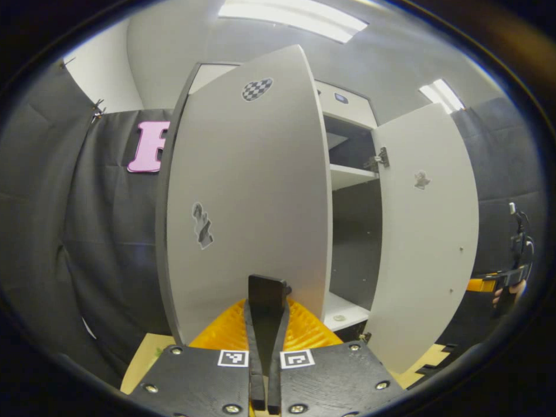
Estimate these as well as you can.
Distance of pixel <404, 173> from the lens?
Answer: About 319mm.
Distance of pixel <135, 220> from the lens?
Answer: About 599mm.
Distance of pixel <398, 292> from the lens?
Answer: About 309mm.
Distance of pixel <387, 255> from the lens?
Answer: About 362mm.
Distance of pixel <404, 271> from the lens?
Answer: About 308mm.
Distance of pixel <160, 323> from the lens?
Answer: About 575mm.
